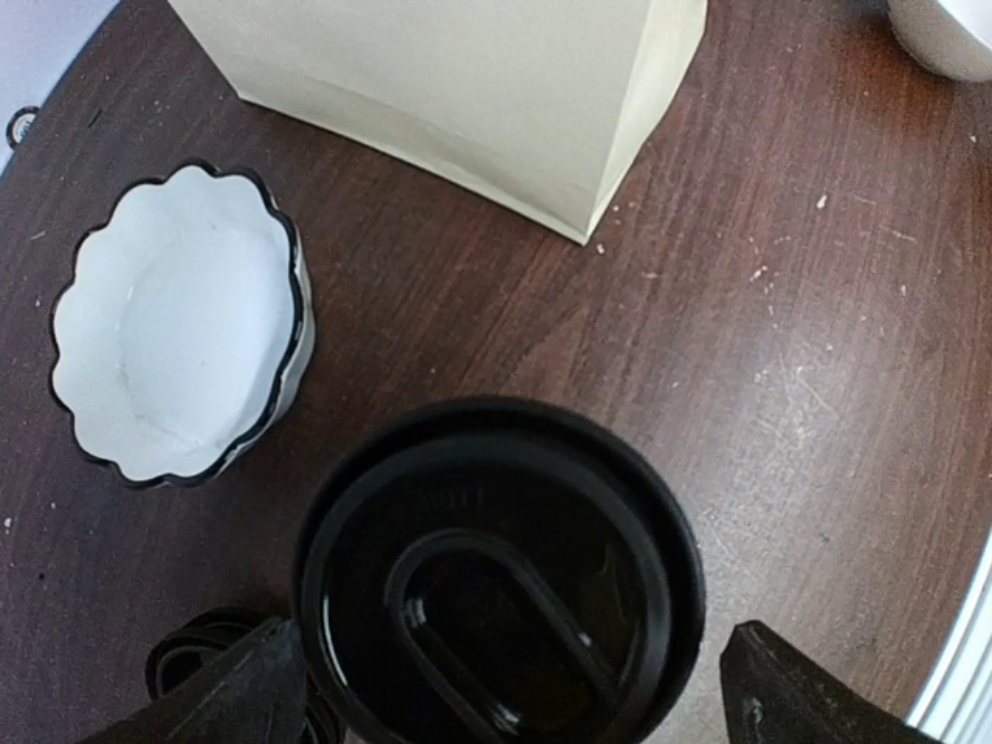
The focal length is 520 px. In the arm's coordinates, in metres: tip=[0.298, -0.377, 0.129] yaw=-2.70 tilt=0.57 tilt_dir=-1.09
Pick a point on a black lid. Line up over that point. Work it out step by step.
Black lid: at (569, 639)
Spot straight below the gripper: (523, 557)
Offset right in the image: about 0.011 m
Offset up in the image: about 0.005 m (measured in the arm's xy plane; from this camera angle, the point appears below the landing spot)
Image right, in the arm's axes = (cos(yaw), sin(yaw)) = (cos(-2.70), sin(-2.70)) = (-0.904, -0.427)
Image up, in the arm's axes = (-sin(yaw), cos(yaw)) = (0.427, -0.904)
Move = offset right * image right + offset up * image up = 0.011 * (-0.904, -0.427) + 0.005 * (0.427, -0.904) = (-0.008, -0.009) m
Goal = tip + move = (0.298, -0.377) + (-0.008, -0.009) = (0.290, -0.386) m
Length of the move = sqrt((-0.008)^2 + (-0.009)^2) = 0.012 m
Lined up to begin with (within 0.02 m)? 0.012 < 0.02, so yes
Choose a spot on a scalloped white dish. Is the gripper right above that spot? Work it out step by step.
Scalloped white dish: at (183, 316)
Spot straight below the gripper: (523, 557)
Offset right in the image: about -0.159 m
Offset up in the image: about 0.103 m
Image right, in the arm's axes = (cos(yaw), sin(yaw)) = (cos(-2.70), sin(-2.70)) = (-0.904, -0.427)
Image up, in the arm's axes = (-sin(yaw), cos(yaw)) = (0.427, -0.904)
Move = offset right * image right + offset up * image up = -0.159 * (-0.904, -0.427) + 0.103 * (0.427, -0.904) = (0.188, -0.025) m
Goal = tip + move = (0.298, -0.377) + (0.188, -0.025) = (0.486, -0.402) m
Length of the move = sqrt(0.188^2 + (-0.025)^2) = 0.190 m
Lined up (within 0.02 m)? 0.190 >= 0.02, so no
